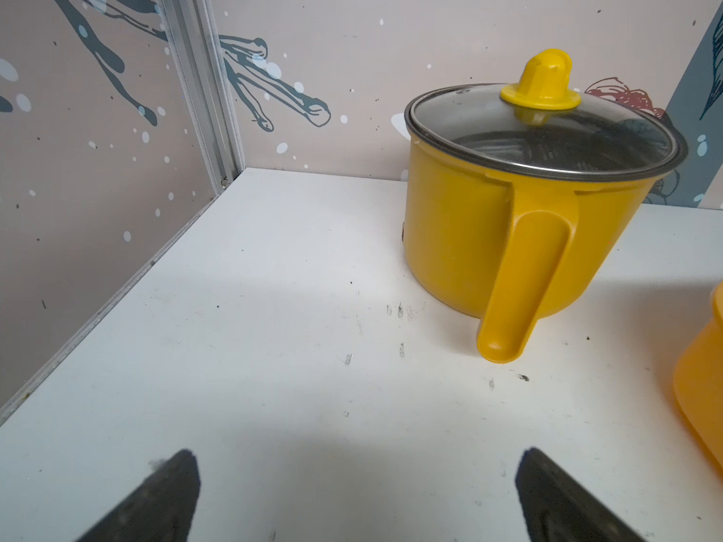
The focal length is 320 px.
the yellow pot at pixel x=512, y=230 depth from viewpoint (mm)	155
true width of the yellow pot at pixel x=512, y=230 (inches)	6.3
